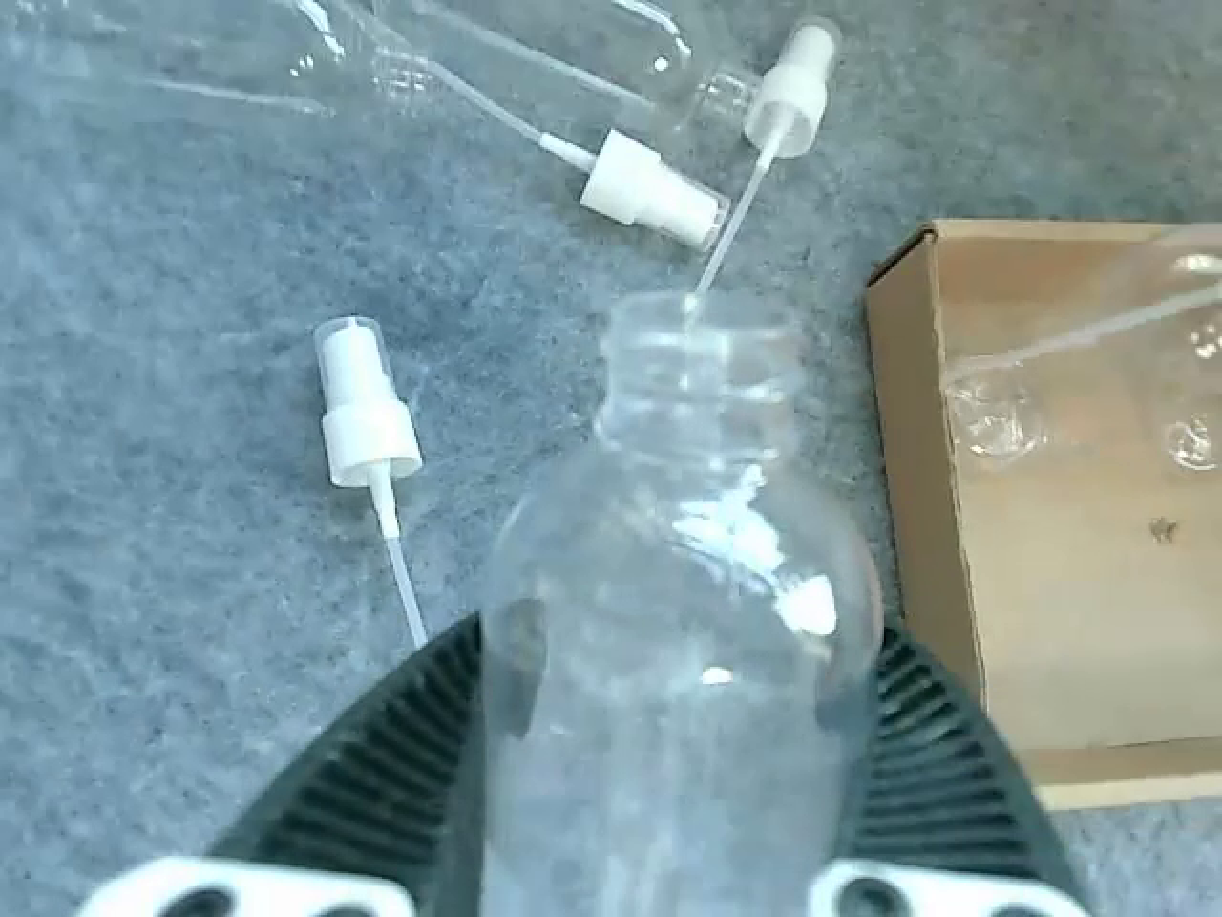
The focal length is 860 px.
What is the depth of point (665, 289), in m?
0.263
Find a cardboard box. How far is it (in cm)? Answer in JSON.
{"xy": [1079, 621], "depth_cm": 26.1}
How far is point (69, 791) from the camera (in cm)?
20.3
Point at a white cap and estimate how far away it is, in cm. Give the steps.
Position in the image: (634, 190)
Edge pixels: (595, 166), (720, 223)
Span in the image = √((720 − 595)² + (223 − 166)²) = 137 px
True span ≈ 4.0 cm
Depth = focal length × true span ÷ span in the image = 860 × 4.0 ÷ 137 = 25.1 cm
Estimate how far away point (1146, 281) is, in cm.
27.3
